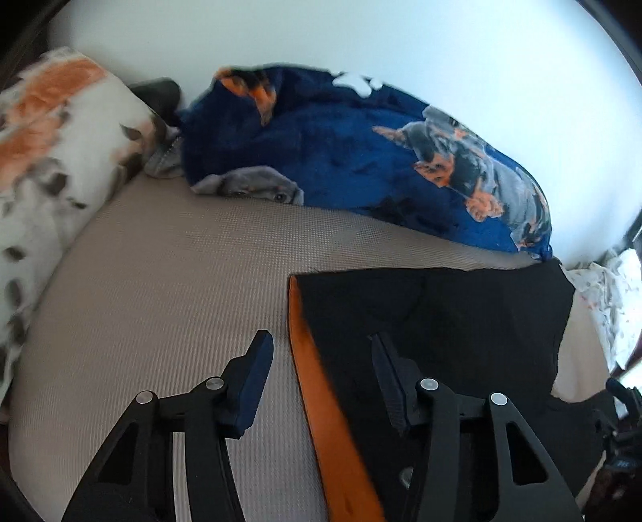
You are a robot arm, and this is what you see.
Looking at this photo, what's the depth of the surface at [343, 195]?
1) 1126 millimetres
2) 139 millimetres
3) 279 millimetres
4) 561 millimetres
3

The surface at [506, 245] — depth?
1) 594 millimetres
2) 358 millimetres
2

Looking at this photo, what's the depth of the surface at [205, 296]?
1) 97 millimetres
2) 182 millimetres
2

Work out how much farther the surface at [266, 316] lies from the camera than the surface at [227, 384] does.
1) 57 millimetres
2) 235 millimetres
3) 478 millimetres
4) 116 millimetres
4

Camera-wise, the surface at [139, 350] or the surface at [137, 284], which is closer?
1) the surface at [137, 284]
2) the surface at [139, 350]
2

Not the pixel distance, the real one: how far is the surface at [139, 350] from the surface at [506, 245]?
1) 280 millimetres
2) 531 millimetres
2

